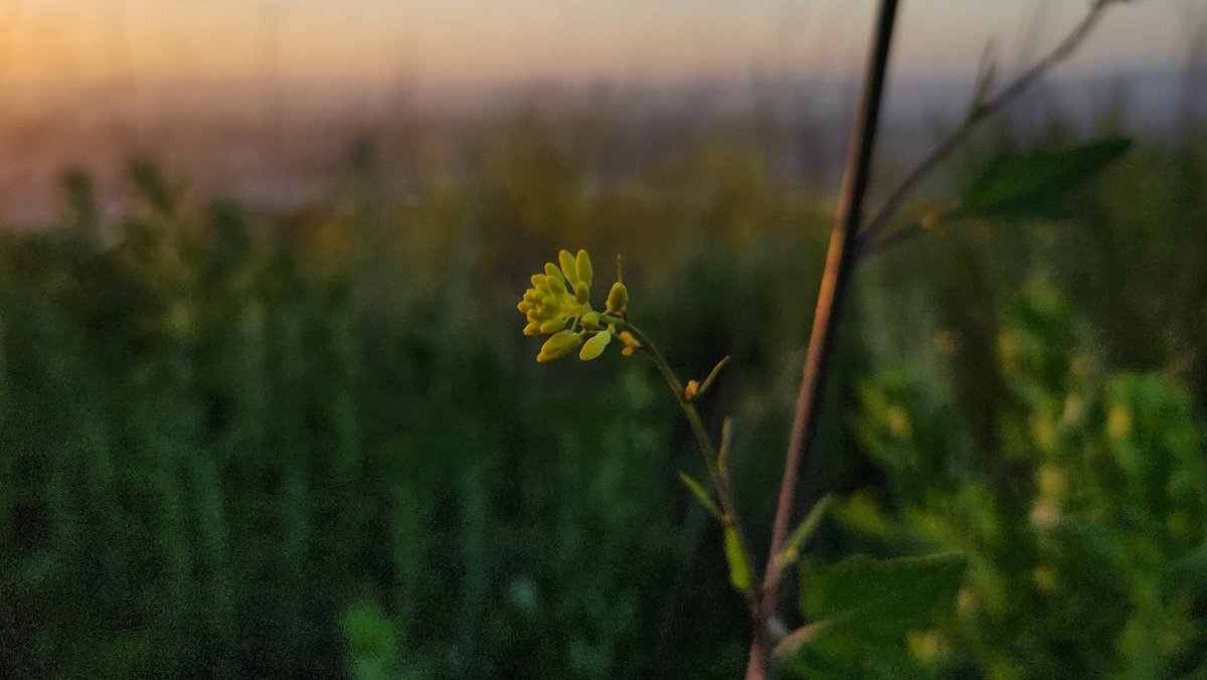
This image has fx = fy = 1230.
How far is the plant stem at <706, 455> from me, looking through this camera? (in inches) 8.7 inches.
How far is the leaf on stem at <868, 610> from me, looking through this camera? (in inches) 9.4 inches.
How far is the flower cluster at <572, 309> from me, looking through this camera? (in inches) 8.7 inches.
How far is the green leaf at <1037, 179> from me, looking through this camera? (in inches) 9.9 inches.
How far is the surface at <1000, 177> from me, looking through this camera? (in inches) 10.1 inches.
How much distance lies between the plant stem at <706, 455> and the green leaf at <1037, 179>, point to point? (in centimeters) 9.3 centimeters.
